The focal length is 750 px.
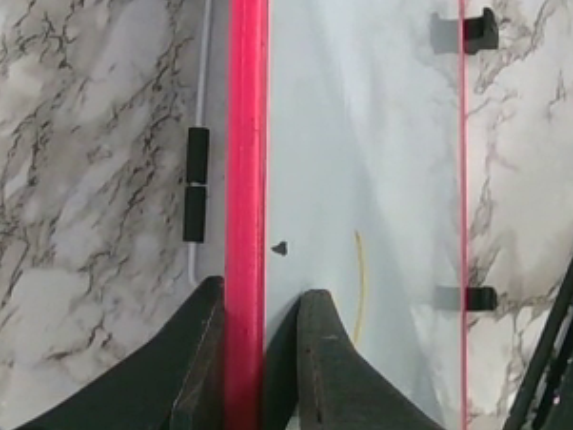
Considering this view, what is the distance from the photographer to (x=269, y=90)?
13.5 centimetres

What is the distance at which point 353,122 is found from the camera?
0.198 m

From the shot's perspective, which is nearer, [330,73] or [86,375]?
[330,73]

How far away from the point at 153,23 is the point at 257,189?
249 mm

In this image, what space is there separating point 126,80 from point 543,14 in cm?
27.6

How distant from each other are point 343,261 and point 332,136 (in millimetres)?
30

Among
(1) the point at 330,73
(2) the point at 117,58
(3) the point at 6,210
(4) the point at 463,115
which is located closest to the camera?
(1) the point at 330,73

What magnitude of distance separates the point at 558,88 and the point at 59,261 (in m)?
0.325

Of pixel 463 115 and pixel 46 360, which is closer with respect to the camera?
pixel 46 360

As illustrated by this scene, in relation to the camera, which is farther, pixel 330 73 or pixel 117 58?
pixel 117 58

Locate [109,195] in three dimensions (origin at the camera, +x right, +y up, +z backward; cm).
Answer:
(-8.0, 0.9, -33.6)

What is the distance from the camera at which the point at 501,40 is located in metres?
0.453

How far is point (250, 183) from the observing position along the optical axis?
0.125 metres

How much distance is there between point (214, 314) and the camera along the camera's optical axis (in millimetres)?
123

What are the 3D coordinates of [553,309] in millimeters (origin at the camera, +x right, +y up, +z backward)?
(164, -58, -458)

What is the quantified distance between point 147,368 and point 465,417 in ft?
1.147

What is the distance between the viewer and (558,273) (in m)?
0.461

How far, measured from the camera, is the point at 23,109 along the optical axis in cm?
32.1

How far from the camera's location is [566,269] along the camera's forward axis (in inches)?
18.28

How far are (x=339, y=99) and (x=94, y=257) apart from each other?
0.181 metres

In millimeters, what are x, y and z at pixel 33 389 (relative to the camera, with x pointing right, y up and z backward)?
(-107, -74, -315)

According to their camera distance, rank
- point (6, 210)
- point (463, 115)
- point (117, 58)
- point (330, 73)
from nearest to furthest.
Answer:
point (330, 73)
point (6, 210)
point (117, 58)
point (463, 115)

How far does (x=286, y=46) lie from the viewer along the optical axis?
149 millimetres
